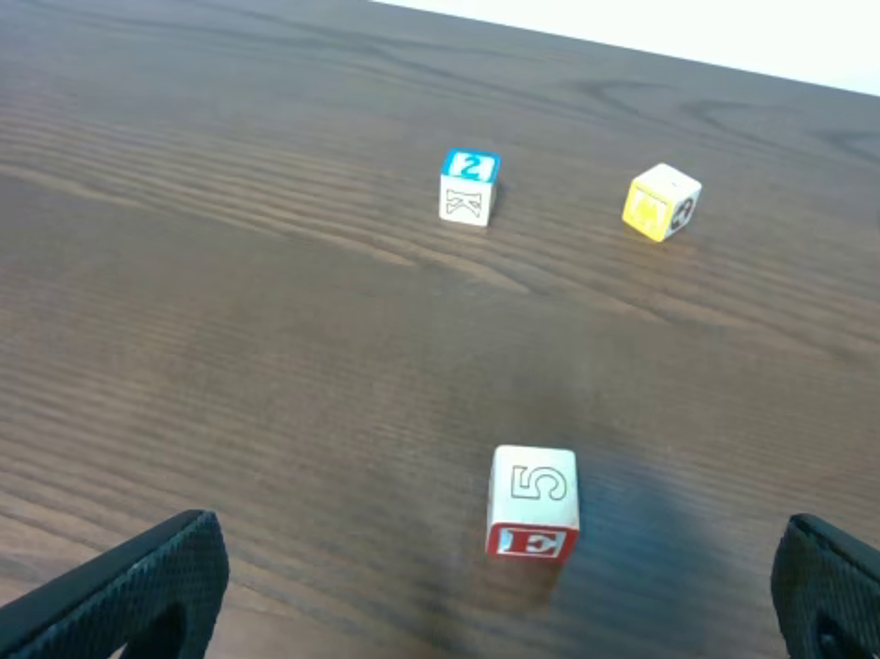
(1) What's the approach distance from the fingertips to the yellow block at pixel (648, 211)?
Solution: About 27.5 centimetres
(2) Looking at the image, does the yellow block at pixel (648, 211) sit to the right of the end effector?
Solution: Yes
